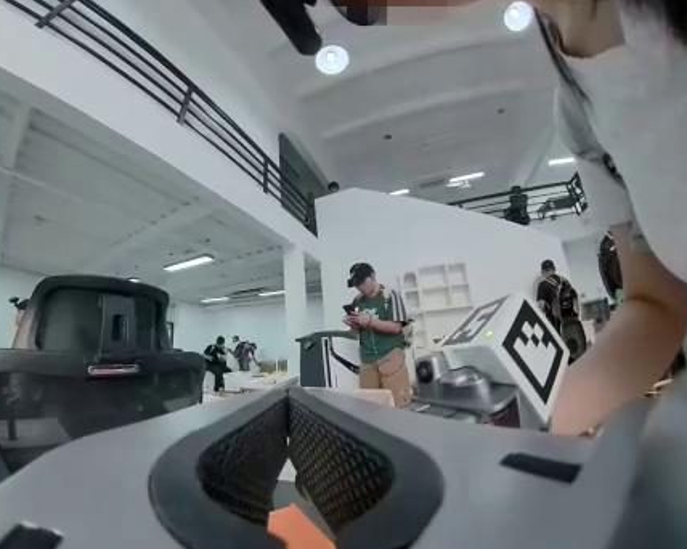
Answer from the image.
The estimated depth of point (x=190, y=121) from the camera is 189.2 cm.
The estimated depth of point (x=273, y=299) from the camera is 519.3 cm.
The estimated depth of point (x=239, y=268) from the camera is 453.6 cm.
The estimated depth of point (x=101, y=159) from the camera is 133.1 cm.
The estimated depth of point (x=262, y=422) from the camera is 8.1 cm.
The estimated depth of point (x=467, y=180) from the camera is 564.9 cm.
